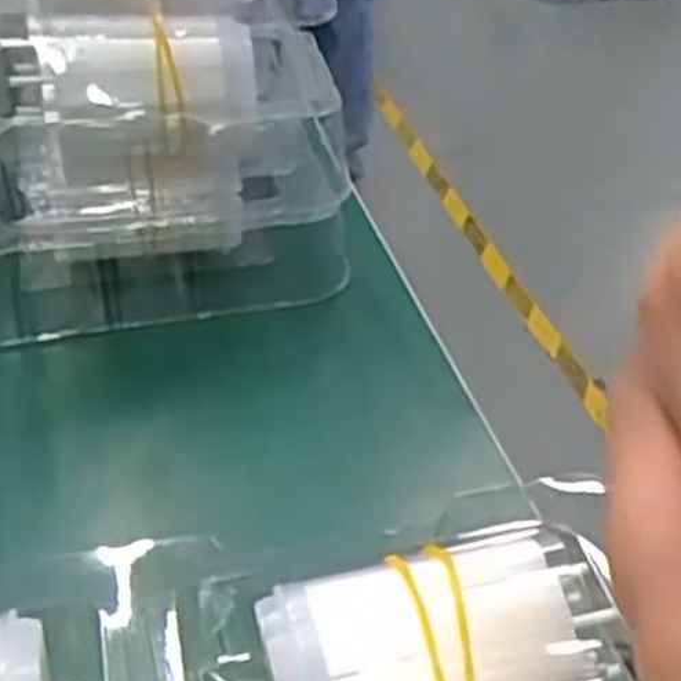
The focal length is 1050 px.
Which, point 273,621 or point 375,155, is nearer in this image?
point 273,621

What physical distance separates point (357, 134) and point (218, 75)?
1259mm

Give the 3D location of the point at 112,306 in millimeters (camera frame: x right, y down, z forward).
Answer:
(-71, -10, 326)

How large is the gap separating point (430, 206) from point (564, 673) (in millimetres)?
1538

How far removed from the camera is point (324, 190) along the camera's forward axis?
32.1cm

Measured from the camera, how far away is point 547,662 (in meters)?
0.18

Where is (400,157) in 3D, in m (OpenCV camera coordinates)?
(0.094, -0.287, 1.653)

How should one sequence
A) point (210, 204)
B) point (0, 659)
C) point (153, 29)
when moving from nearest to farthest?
point (0, 659), point (153, 29), point (210, 204)

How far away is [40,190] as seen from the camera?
0.30 m

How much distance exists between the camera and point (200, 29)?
0.29 metres

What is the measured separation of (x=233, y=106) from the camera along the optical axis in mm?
290

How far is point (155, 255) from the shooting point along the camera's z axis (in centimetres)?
32.4

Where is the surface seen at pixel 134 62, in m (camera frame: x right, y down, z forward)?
(-0.055, -0.074, 0.281)

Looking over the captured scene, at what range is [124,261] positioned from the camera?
32.2 centimetres

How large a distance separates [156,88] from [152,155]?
21 mm

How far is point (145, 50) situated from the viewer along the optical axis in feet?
0.92

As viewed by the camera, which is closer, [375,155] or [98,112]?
[98,112]

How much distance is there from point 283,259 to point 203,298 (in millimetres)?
28

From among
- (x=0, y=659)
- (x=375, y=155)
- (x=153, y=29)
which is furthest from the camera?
(x=375, y=155)

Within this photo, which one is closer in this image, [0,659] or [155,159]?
[0,659]

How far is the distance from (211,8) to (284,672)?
0.19m

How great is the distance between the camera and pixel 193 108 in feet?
0.94
